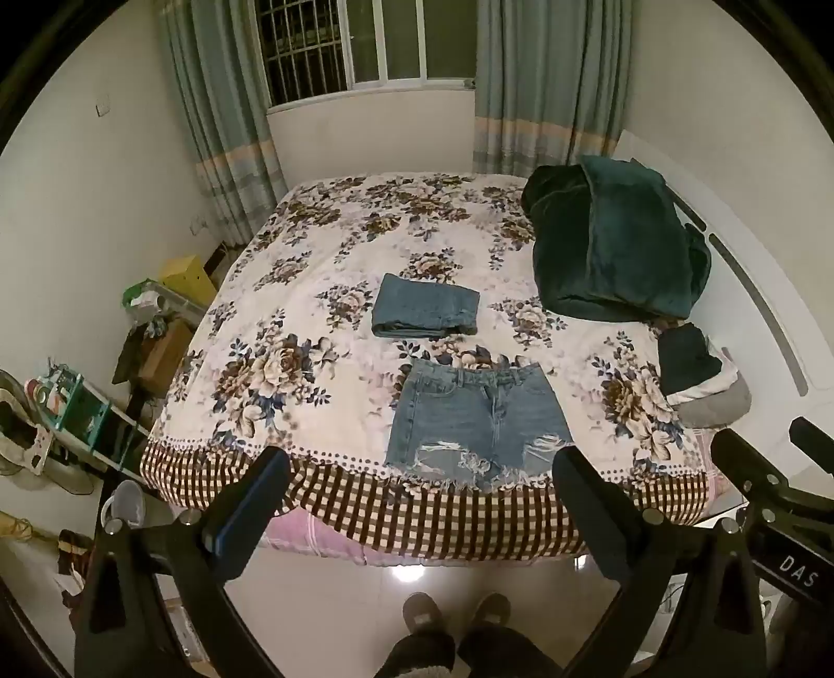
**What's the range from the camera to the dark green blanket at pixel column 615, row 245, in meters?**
0.881 meters

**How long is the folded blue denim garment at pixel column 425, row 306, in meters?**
0.332 meters

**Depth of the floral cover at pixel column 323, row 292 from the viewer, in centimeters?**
112.8 centimeters

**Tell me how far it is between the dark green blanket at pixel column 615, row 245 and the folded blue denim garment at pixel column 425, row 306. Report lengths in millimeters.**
688 millimeters

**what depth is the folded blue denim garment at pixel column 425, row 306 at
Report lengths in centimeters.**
102.0 centimeters

